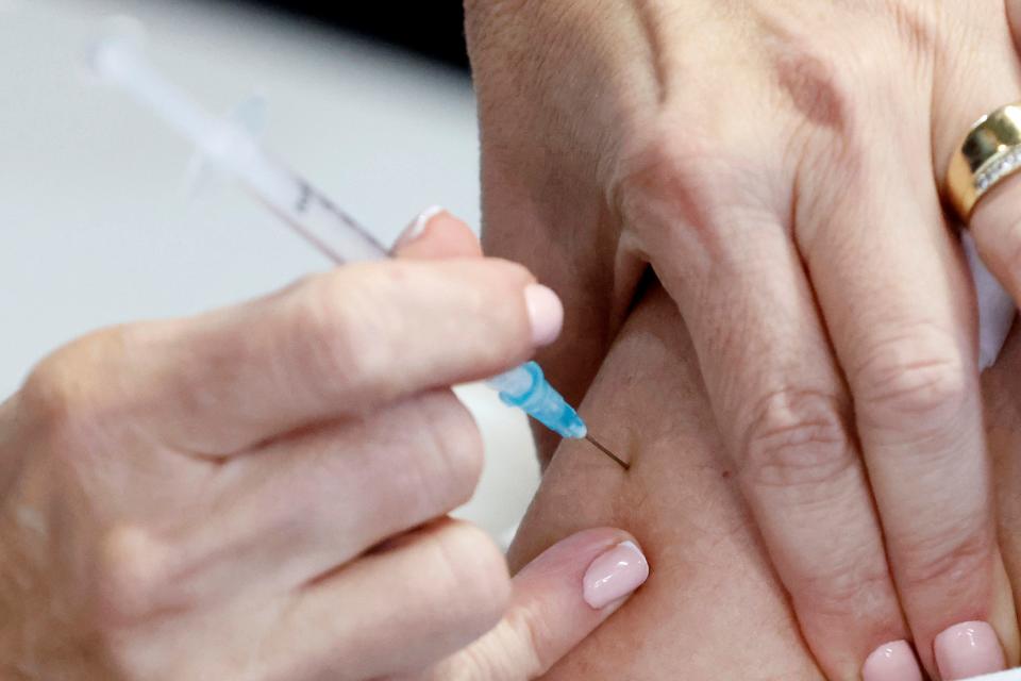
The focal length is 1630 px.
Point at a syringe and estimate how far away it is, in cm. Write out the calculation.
Pixel: (302, 204)
Edge pixels: (98, 43), (625, 468)
Size in the image = sqrt((625 - 98)**2 + (468 - 43)**2) = 677 px
Physical size ~ 10.8 cm
Depth = focal length * physical size / size in the image = 1630 * 10.8 / 677 = 26.0 cm
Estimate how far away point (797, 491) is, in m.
0.303
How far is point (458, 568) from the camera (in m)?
0.263
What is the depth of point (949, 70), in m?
0.313
